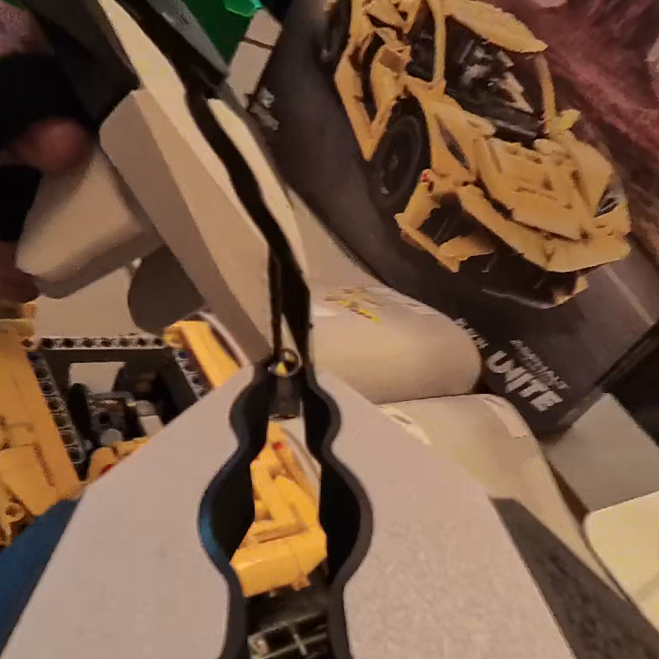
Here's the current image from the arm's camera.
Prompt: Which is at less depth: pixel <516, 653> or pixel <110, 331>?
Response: pixel <516, 653>

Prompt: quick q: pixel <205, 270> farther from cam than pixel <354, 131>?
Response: no

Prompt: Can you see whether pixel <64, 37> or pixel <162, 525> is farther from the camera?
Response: pixel <64, 37>

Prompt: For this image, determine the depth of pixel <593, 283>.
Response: about 43.8 cm

